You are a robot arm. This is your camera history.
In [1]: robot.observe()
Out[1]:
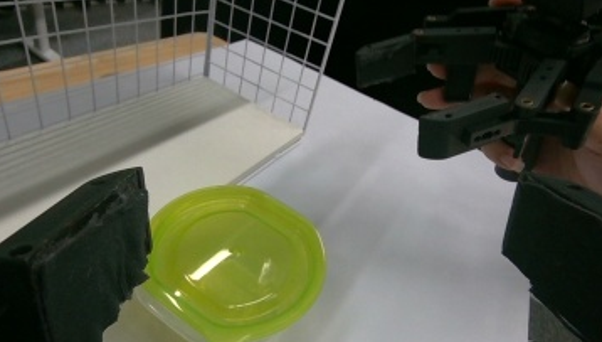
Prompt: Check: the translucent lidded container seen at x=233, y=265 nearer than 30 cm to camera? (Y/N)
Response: Y

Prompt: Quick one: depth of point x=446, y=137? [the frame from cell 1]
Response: approx. 15.8 cm

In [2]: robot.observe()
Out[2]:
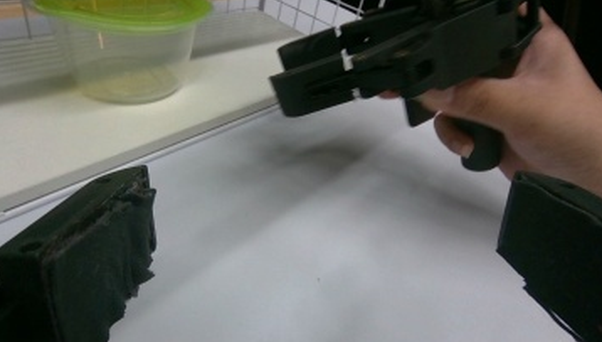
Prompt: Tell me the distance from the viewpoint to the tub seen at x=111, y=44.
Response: approx. 21.0 cm

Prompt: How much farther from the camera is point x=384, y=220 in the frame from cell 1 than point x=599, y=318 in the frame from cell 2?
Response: 29.0 cm

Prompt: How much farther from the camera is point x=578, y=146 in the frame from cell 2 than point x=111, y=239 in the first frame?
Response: 11.1 cm

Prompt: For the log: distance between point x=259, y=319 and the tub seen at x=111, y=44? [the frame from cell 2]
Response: approx. 17.5 cm

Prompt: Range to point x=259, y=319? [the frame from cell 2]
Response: approx. 16.9 cm

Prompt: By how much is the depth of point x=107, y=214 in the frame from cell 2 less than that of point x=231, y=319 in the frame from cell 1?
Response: 10.6 cm

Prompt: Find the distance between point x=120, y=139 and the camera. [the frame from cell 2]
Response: approx. 21.5 cm

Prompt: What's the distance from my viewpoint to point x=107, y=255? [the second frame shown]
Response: approx. 6.9 cm

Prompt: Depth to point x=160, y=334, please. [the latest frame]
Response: approx. 15.3 cm

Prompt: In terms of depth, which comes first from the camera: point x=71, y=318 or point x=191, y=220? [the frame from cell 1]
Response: point x=71, y=318

